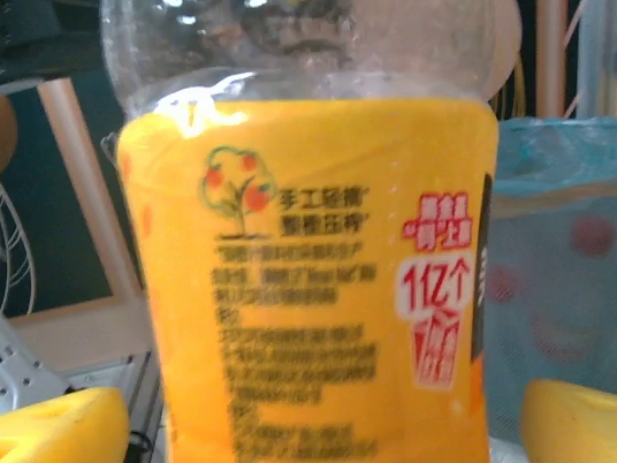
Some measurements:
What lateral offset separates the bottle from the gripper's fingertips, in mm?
Left by 2 millimeters.
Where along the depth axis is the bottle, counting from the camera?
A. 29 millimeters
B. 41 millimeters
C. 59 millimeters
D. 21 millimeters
C
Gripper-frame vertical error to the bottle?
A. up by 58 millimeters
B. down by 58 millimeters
A
